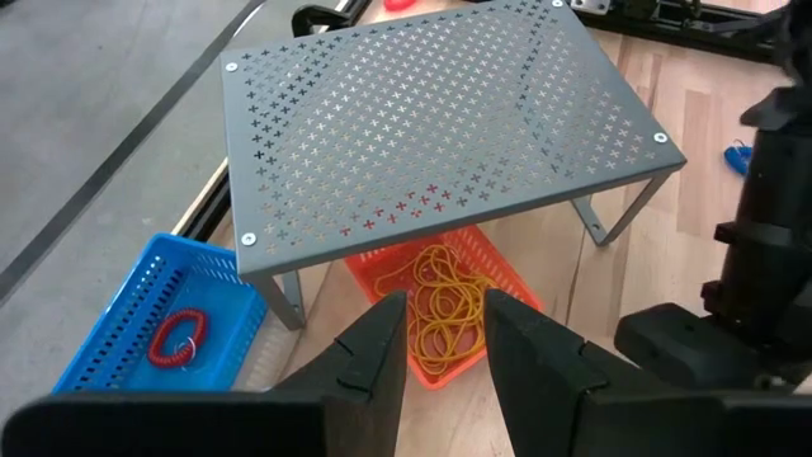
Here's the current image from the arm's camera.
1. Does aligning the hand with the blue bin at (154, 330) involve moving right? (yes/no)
No.
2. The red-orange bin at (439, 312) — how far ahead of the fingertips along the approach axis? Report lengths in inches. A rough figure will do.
9
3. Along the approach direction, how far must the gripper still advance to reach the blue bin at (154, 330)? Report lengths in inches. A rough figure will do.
8
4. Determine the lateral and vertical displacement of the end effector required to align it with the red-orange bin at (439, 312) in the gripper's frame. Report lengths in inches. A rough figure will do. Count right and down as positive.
1, 5
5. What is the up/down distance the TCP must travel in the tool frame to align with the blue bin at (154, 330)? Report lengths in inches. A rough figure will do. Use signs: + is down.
6
